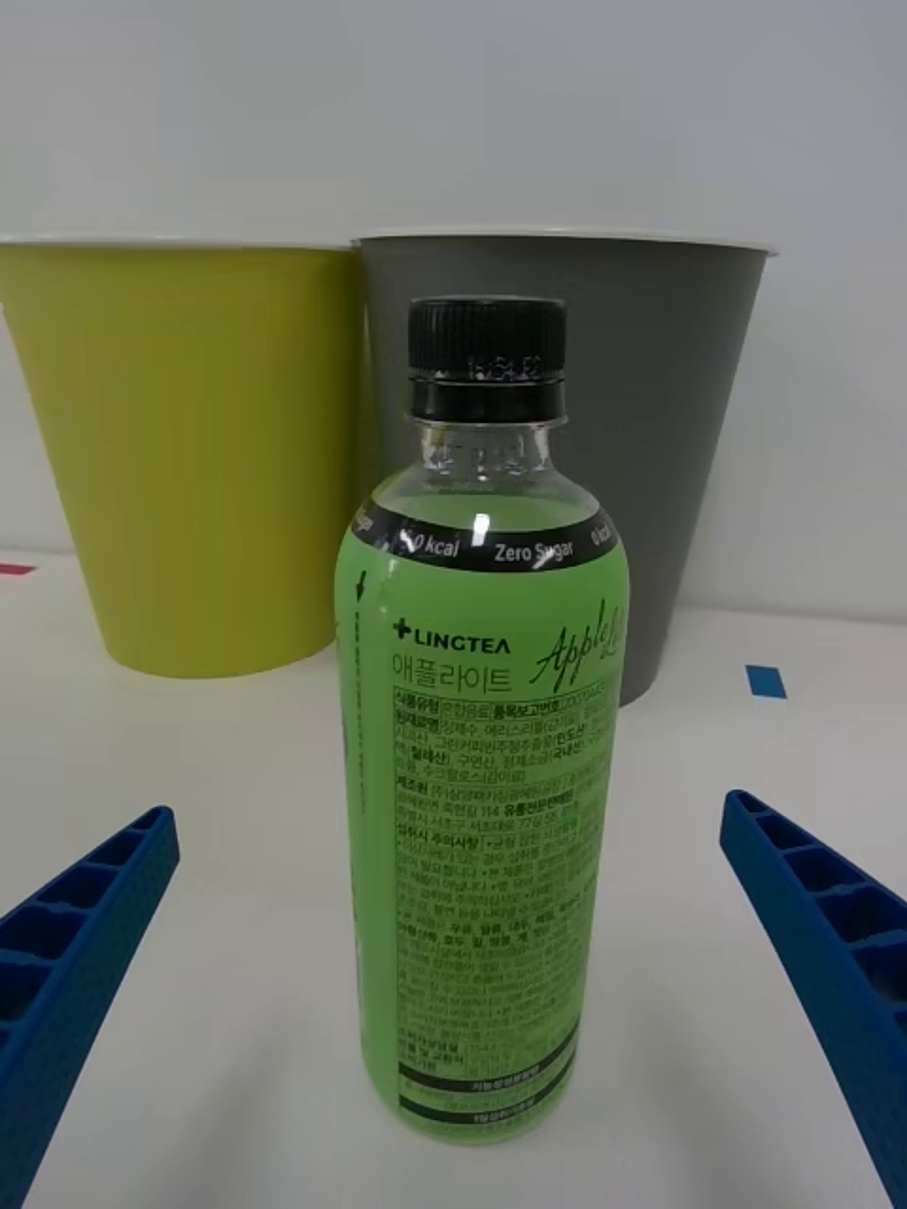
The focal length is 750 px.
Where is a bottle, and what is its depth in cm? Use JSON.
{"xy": [480, 624], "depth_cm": 13.2}
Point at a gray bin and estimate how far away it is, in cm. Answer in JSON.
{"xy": [652, 350], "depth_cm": 30.6}
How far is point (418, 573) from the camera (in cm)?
13.4
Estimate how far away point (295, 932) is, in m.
0.26
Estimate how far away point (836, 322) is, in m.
0.45
